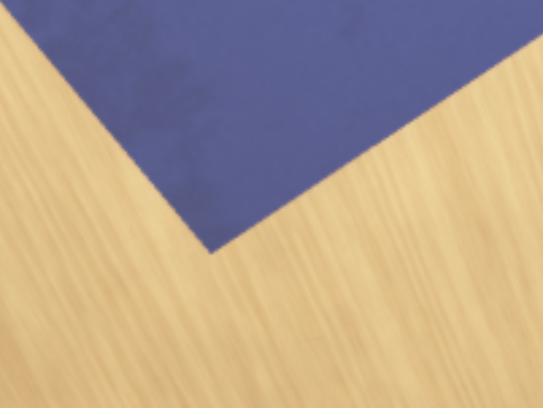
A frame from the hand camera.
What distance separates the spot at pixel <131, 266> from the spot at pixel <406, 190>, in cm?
12.7
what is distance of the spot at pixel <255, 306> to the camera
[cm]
46.9
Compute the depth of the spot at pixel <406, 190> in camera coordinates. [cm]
45.1
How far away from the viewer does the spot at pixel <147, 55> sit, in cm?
40.9
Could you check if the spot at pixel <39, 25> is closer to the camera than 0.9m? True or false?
true
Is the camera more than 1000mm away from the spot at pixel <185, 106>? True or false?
false
